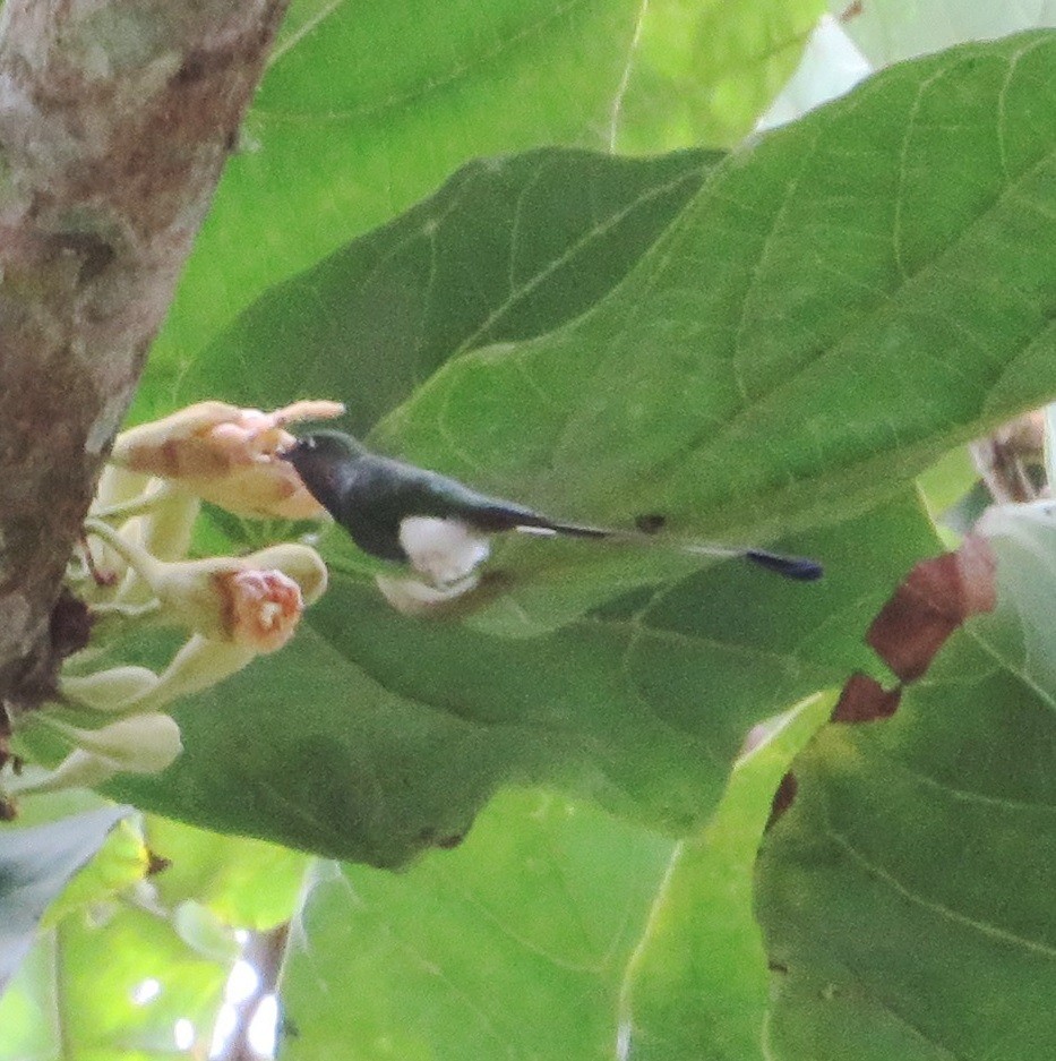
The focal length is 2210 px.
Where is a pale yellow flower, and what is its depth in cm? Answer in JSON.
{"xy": [230, 590], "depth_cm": 42.0}
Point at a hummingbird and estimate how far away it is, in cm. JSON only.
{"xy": [451, 512], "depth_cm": 43.4}
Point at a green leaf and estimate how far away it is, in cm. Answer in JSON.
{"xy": [518, 703], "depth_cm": 51.6}
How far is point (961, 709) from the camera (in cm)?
48.6
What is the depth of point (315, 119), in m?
0.524
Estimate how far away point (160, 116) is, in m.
0.375
